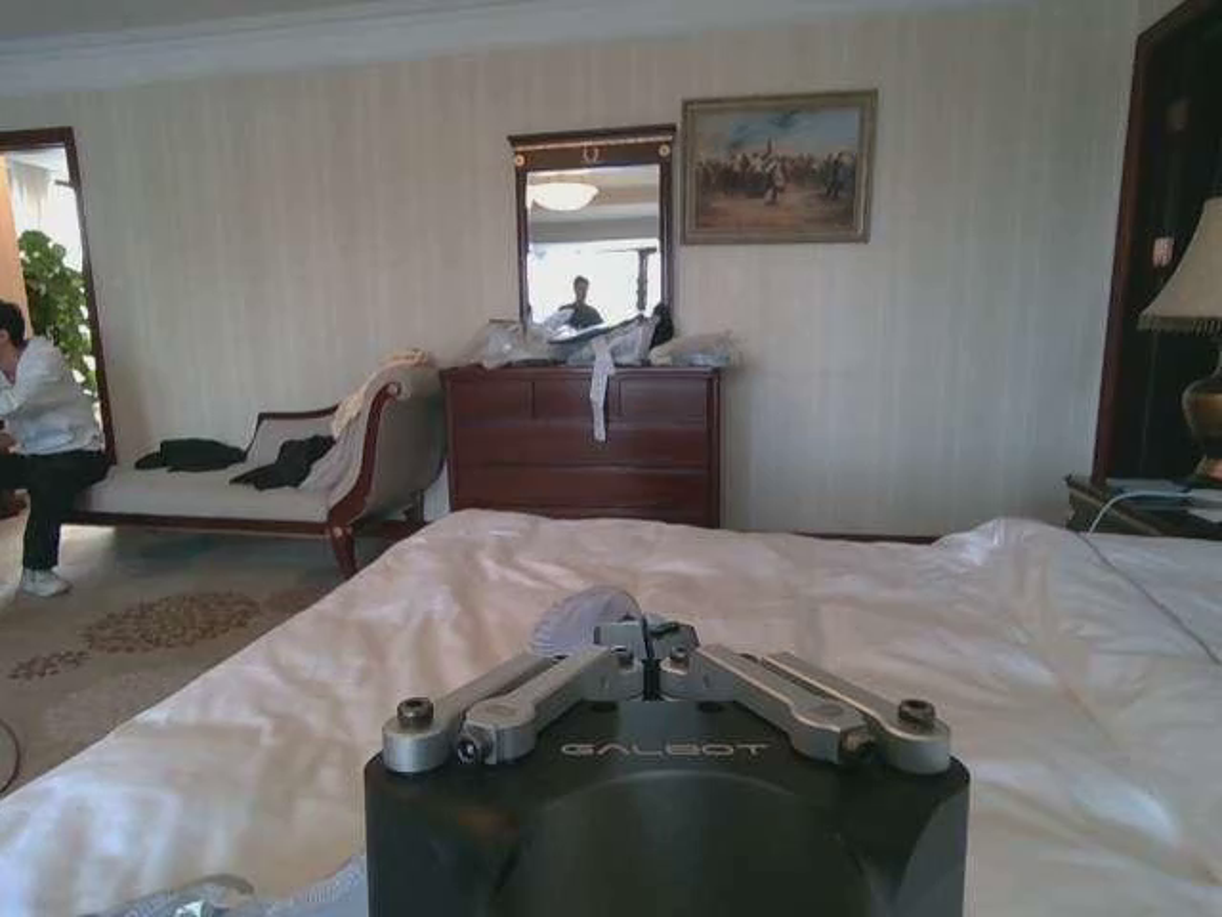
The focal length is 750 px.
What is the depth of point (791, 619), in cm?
109.7
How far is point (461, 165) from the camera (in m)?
3.50
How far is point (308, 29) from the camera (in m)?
3.52
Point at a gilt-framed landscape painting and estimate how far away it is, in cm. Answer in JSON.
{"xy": [778, 165], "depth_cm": 322.7}
